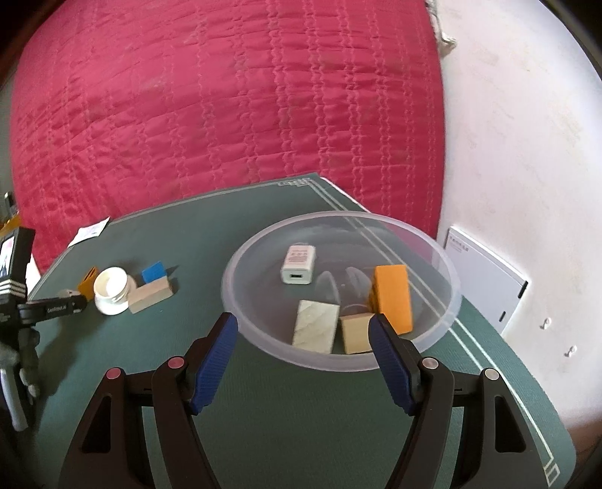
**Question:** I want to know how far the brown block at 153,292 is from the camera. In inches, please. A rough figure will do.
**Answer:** 9

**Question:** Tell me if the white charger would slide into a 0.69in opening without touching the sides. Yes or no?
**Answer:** No.

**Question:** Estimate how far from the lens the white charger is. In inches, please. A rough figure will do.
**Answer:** 9

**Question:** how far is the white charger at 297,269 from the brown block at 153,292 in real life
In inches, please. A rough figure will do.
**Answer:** 7

